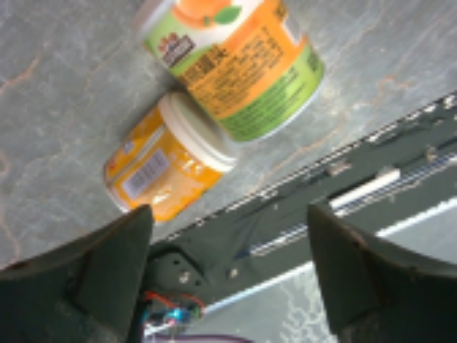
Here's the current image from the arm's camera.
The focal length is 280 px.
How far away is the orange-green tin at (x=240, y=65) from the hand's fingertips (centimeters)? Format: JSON {"value_cm": 7.2}
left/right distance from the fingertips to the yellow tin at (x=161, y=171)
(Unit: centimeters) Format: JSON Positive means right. {"right_cm": -4.2}
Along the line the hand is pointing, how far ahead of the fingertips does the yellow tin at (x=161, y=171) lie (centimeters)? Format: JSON {"value_cm": 2.9}
